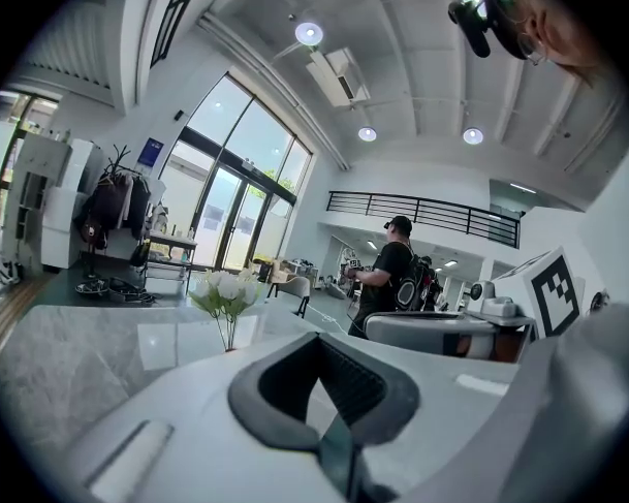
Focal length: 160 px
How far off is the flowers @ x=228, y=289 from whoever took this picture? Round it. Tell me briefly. The flowers @ x=228, y=289 is at a depth of 0.28 metres.
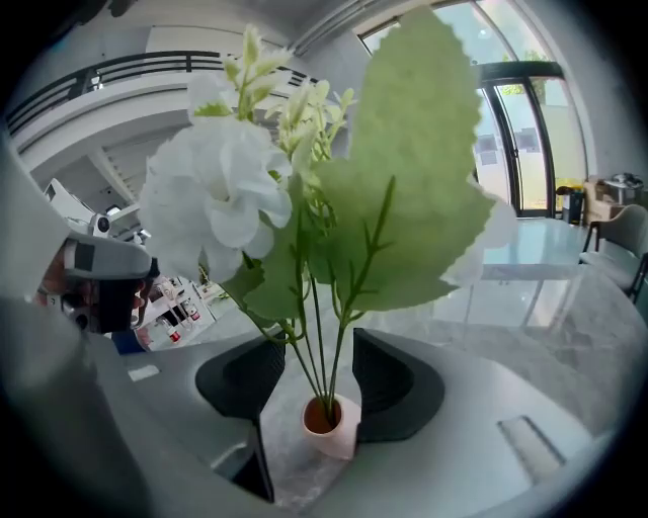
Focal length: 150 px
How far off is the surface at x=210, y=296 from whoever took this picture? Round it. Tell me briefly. The surface at x=210, y=296 is at a depth of 1.64 metres.
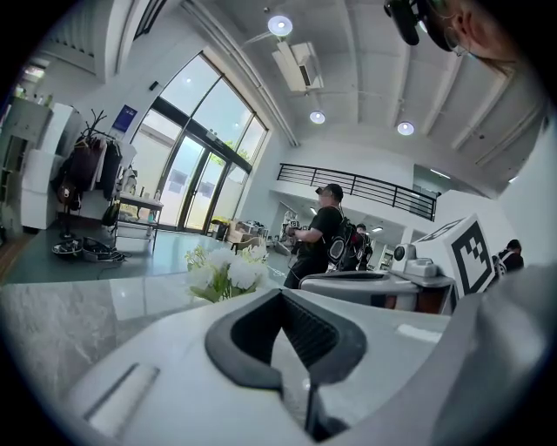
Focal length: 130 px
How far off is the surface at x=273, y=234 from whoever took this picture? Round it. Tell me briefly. The surface at x=273, y=234 is at a depth of 6.33 metres.
